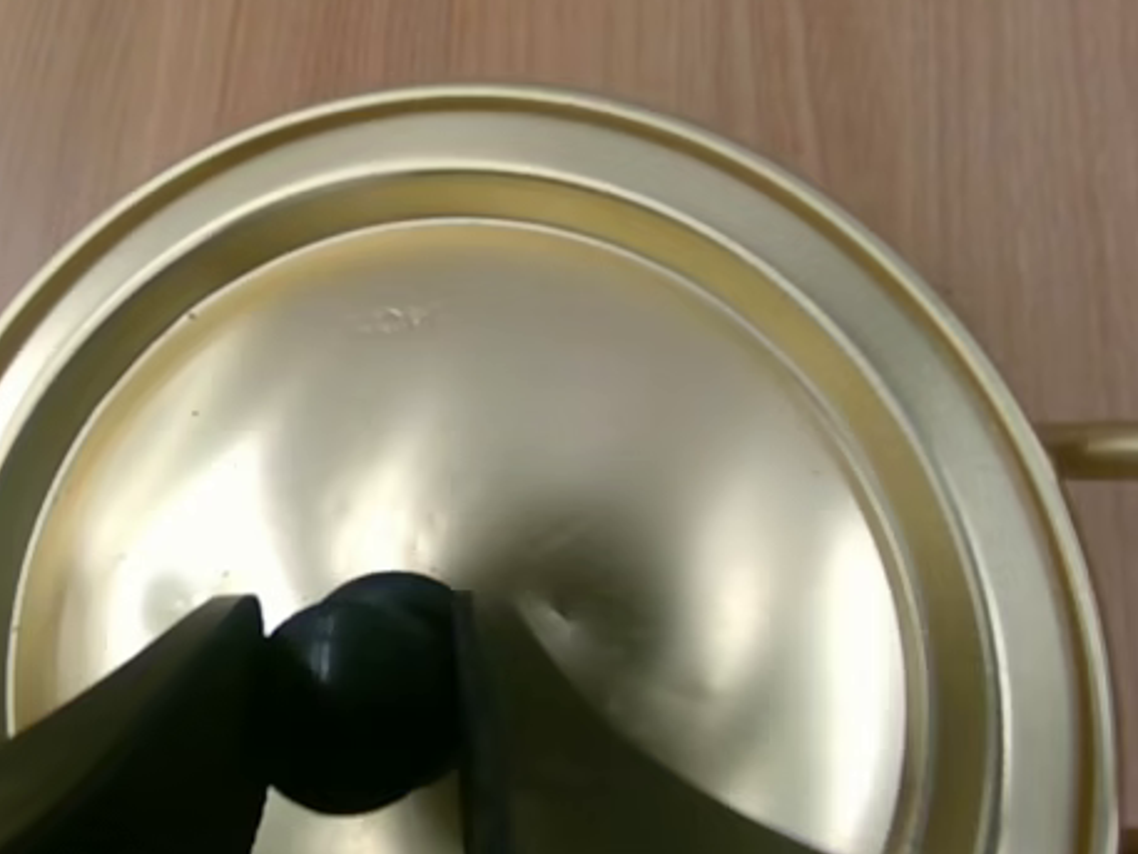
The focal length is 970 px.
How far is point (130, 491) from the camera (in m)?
0.15
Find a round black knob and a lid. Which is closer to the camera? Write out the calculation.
Round black knob: at (359, 700), depth ≈ 11.2 cm
Lid: at (526, 441), depth ≈ 13.9 cm
Compare the depths: 11.2 < 13.9
Answer: round black knob
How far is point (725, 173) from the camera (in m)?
0.13
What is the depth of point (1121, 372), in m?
0.17
